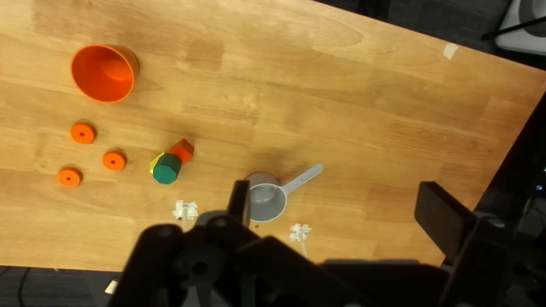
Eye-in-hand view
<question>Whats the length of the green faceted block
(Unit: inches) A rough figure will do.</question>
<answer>2</answer>
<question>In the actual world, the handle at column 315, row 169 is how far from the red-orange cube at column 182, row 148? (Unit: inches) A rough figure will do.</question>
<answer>9</answer>
